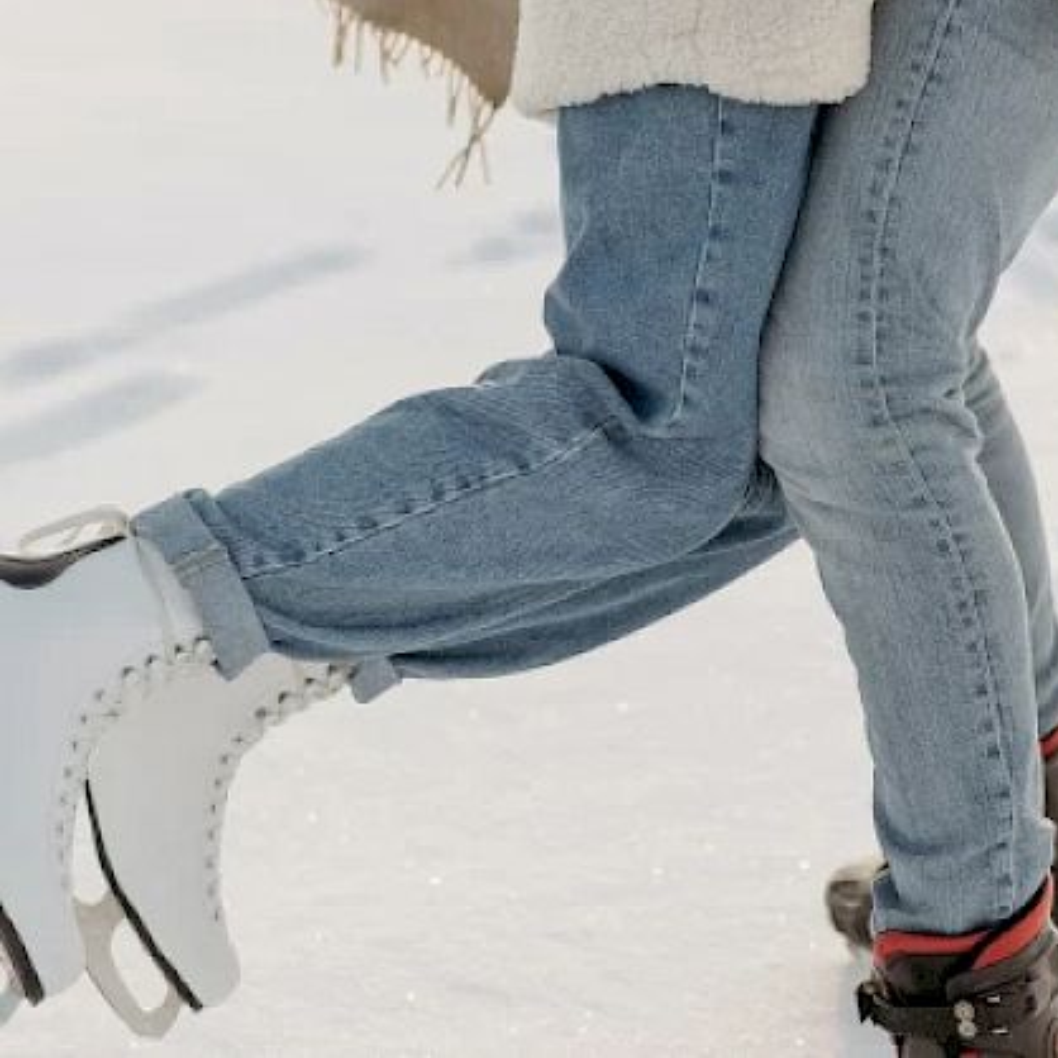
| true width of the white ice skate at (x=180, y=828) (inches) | 4 |
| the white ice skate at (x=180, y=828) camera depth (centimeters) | 278 |
